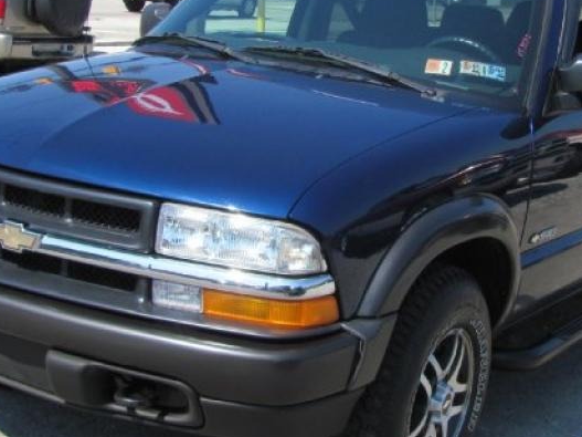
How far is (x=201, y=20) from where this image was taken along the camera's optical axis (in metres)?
4.51

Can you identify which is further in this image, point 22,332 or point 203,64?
point 203,64

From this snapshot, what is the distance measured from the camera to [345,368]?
113 inches

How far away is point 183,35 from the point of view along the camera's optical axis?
173 inches

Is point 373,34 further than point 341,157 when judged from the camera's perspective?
Yes

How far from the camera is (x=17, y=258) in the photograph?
3.08 m

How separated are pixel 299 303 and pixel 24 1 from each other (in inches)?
393

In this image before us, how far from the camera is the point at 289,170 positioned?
2.91 meters

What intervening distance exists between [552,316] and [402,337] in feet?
6.42

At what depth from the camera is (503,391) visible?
15.1 ft

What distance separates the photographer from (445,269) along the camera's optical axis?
3336 millimetres

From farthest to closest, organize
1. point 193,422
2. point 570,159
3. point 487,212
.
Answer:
point 570,159 → point 487,212 → point 193,422

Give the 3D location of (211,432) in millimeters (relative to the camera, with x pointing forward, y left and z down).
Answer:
(2877, 214, 575)

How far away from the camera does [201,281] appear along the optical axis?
2797mm

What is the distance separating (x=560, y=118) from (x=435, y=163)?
931 mm

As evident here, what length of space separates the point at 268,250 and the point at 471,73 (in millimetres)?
1454

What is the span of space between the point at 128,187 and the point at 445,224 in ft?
3.12

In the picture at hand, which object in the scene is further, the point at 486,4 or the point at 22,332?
the point at 486,4

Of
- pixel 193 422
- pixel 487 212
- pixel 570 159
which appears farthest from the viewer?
pixel 570 159

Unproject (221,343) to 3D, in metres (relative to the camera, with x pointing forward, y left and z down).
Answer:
(2.78, 0.18, 0.33)

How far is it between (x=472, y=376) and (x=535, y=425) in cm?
83

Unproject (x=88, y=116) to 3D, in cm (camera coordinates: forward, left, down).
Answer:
(322, 62, -31)

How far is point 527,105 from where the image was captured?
149 inches
